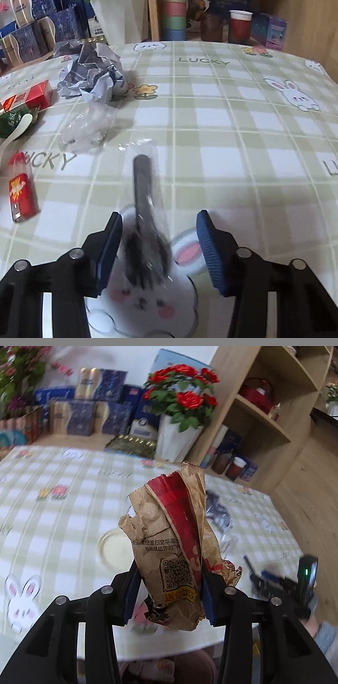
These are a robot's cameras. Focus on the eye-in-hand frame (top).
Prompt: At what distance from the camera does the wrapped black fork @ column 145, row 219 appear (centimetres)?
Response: 13.1

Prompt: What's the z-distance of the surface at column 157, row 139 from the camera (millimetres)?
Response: 180

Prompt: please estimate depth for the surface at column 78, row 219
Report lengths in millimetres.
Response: 131

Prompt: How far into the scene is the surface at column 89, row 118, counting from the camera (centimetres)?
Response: 17.9

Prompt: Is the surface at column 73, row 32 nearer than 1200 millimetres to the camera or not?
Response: Yes.

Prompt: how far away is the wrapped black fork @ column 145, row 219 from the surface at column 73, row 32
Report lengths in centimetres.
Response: 77.8

